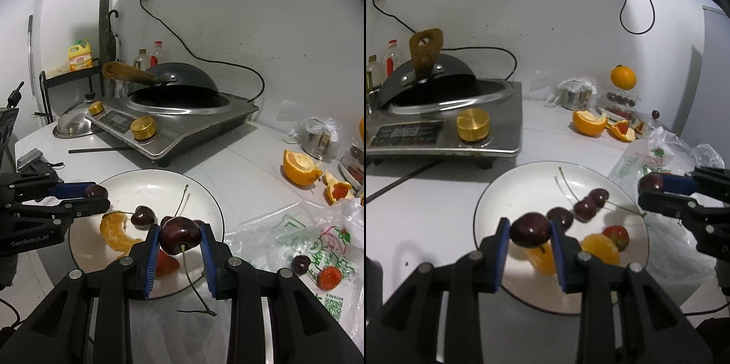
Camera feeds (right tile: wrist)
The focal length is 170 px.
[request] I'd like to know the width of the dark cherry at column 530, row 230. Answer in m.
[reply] 0.028 m
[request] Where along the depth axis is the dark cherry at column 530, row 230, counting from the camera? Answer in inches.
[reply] 4.1 in
